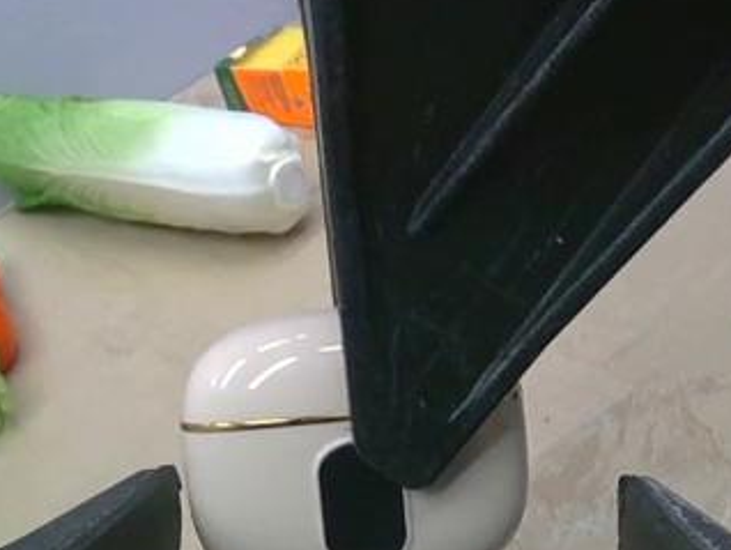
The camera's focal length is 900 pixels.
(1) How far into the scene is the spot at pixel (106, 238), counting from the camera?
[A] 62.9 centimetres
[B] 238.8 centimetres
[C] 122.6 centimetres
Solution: A
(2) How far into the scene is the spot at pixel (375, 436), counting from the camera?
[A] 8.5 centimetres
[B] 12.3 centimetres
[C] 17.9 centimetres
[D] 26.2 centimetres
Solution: B
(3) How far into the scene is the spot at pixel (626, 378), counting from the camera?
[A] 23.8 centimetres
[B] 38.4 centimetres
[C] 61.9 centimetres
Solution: B
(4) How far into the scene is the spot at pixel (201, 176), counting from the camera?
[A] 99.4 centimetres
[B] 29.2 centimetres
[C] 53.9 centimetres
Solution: C
